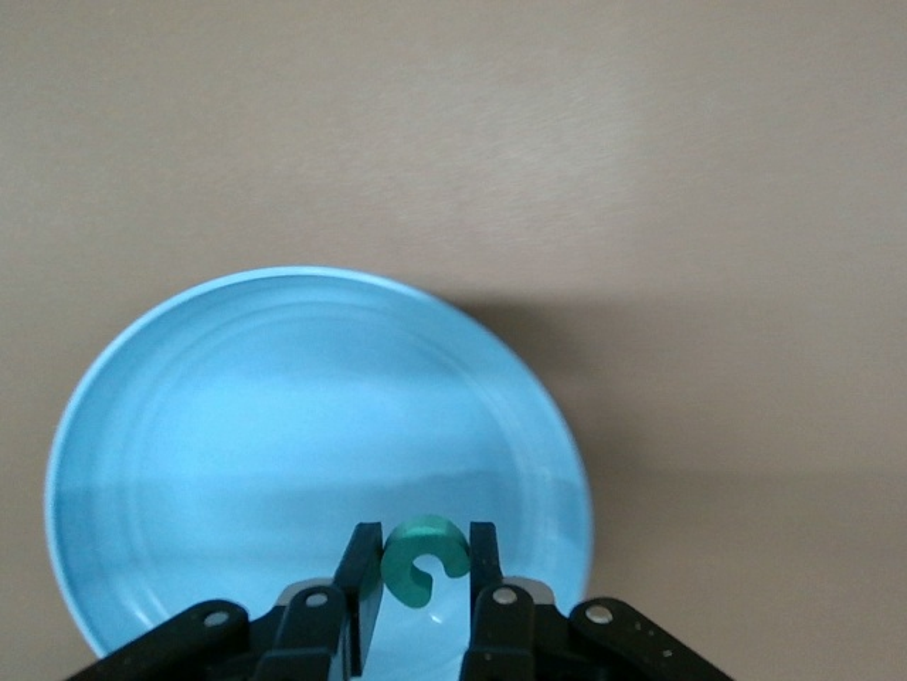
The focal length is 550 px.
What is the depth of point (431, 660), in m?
0.22
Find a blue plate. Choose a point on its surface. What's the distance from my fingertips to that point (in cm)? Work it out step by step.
Where the fingertips would meet: at (423, 554), depth ≈ 16.4 cm
Blue plate: at (285, 405), depth ≈ 20.9 cm
Forward = object depth − fingertip depth = 20.9 − 16.4 = 4.5 cm
Right of the fingertips ≈ -5.5 cm
Down from the fingertips ≈ -4.0 cm
Straight-line distance = √(forward² + right² + down²) = √(4.5² + (-5.5)² + (-4.0)²) = 8.2 cm
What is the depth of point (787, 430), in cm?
21.2
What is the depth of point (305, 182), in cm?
20.0
